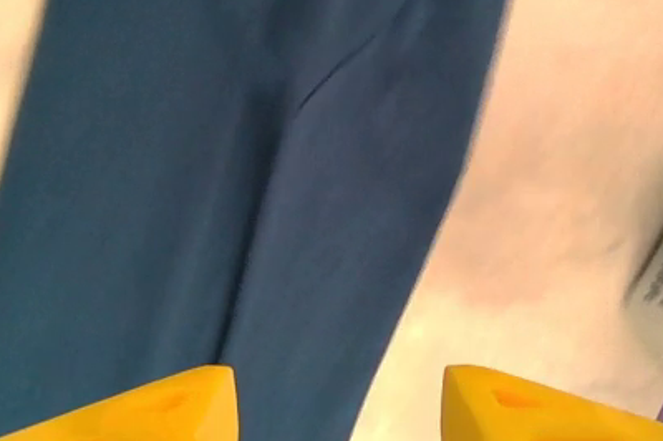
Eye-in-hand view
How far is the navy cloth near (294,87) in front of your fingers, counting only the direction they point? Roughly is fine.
I'd say 0.19 m.
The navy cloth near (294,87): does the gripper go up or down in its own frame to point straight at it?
Go down.
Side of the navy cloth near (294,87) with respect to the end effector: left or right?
Left, no doubt.
